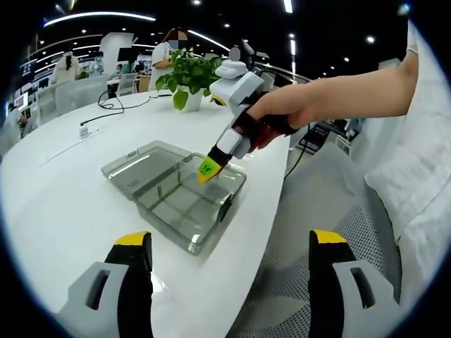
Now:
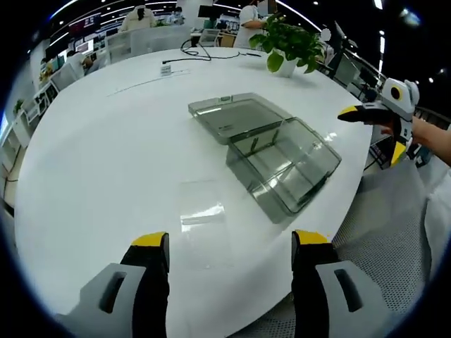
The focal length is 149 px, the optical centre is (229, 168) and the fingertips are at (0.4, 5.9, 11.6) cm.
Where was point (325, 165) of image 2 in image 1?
[232, 186]
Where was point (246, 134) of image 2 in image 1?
[147, 186]
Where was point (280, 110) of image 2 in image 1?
[181, 151]
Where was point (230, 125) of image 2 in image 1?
[137, 180]
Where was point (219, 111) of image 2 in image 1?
[128, 168]
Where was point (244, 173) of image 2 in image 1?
[155, 223]
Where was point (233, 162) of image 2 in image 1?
[144, 215]
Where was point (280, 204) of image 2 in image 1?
[187, 241]
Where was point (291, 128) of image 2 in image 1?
[193, 164]
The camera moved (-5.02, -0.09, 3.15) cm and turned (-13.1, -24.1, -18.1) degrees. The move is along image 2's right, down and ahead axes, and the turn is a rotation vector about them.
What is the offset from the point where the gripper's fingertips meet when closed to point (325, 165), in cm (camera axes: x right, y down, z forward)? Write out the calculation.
In image 1: (232, 186)
Lens distortion: too large to triangulate
Estimated depth ≈ 22.3 cm
Right of the camera ≈ 17.1 cm
Down from the camera ≈ -0.6 cm
Offset = (right, down, depth) - fingertips = (17.1, -0.6, 22.3) - (0.4, 5.9, 11.6) = (16.7, -6.5, 10.7) cm
Between the fingers? no
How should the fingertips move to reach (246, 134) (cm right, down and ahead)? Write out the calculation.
In image 1: (147, 186)
Lens distortion: too large to triangulate
Estimated depth ≈ 19.8 cm
Right of the camera ≈ 2.4 cm
Down from the camera ≈ -4.7 cm
Offset = (right, down, depth) - fingertips = (2.4, -4.7, 19.8) - (0.4, 5.9, 11.6) = (2.0, -10.6, 8.2) cm
Between the fingers? no
